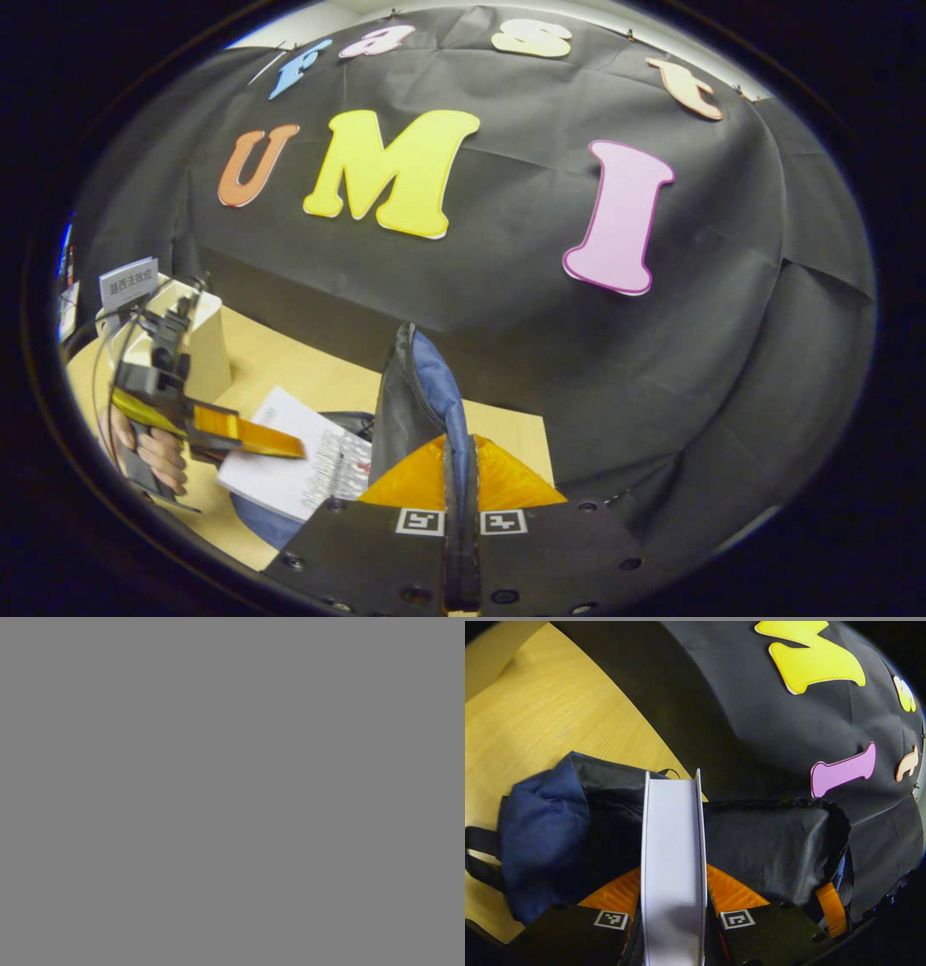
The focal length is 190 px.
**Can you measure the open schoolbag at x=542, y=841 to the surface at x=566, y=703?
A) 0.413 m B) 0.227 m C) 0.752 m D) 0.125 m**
B

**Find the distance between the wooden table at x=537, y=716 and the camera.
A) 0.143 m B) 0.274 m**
A

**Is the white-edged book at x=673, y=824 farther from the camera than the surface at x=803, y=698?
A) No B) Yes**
A

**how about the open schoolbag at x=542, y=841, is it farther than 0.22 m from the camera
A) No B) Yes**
A

